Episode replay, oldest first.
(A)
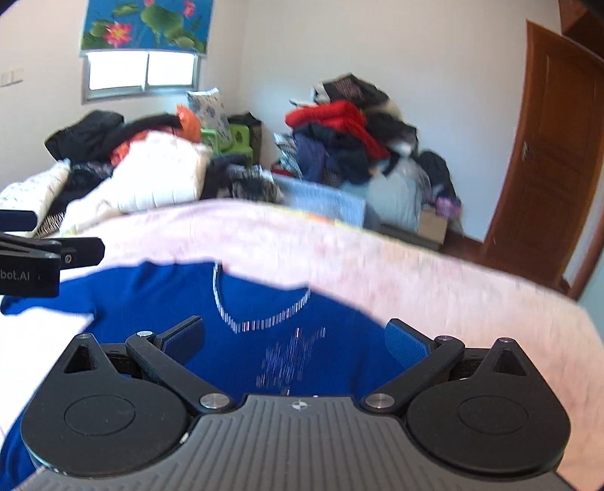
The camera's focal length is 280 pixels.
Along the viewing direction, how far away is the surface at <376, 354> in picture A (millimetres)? 387 millimetres
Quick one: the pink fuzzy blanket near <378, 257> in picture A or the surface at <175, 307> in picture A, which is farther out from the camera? The pink fuzzy blanket near <378, 257> in picture A
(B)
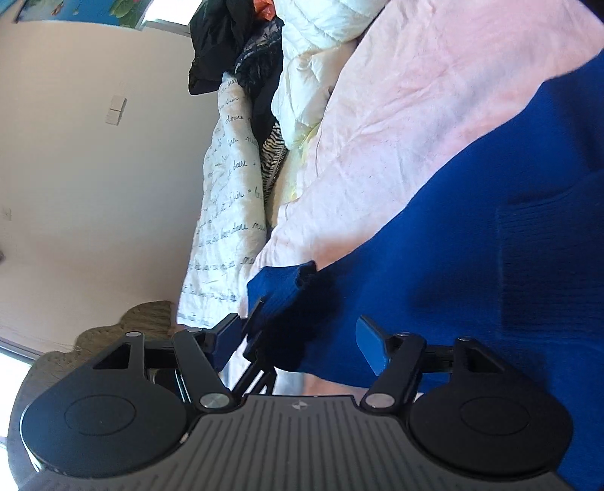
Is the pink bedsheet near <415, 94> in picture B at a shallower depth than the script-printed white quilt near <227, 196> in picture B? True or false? True
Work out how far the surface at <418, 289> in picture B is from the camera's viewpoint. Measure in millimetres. 151 millimetres
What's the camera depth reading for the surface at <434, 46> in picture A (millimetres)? 1467 millimetres
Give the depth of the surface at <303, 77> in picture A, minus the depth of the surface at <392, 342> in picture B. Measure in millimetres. 1982 millimetres
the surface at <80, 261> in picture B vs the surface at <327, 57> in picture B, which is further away The surface at <80, 261> in picture B
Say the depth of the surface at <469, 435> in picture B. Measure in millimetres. 40 millimetres
